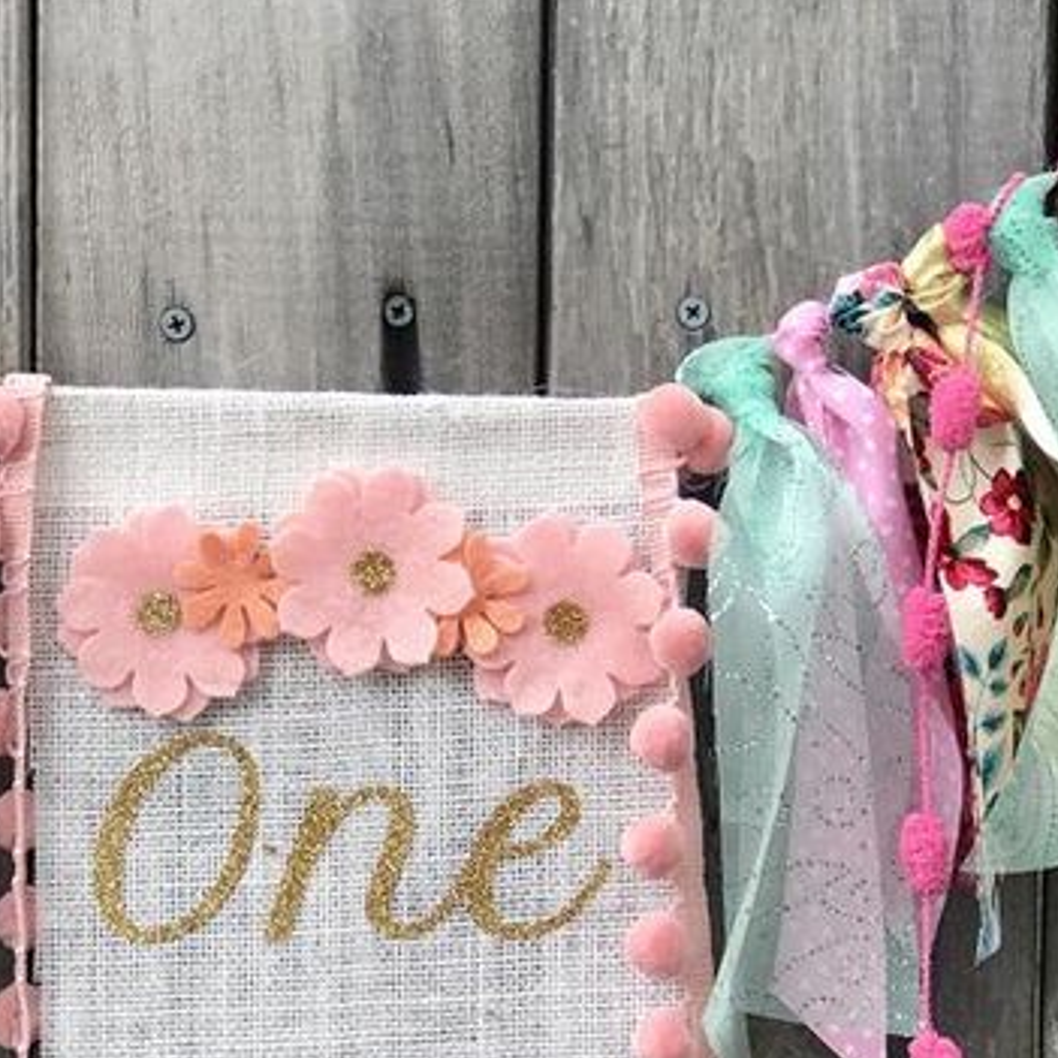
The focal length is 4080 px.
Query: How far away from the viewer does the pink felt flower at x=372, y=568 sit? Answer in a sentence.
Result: It's about 110.1 cm away.
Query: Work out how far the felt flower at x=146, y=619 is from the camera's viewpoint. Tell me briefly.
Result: About 110.0 cm from the camera.
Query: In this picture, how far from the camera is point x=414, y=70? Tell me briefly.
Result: Around 113.0 cm.
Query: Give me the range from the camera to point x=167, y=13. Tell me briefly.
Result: Around 112.8 cm.
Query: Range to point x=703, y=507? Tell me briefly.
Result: Somewhere near 110.3 cm.
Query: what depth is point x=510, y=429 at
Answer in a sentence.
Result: It's roughly 110.7 cm from the lens.
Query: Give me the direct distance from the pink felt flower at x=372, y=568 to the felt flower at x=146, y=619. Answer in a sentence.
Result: It's about 6.3 cm.
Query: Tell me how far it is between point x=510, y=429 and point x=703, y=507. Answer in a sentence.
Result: My estimate is 5.6 cm.
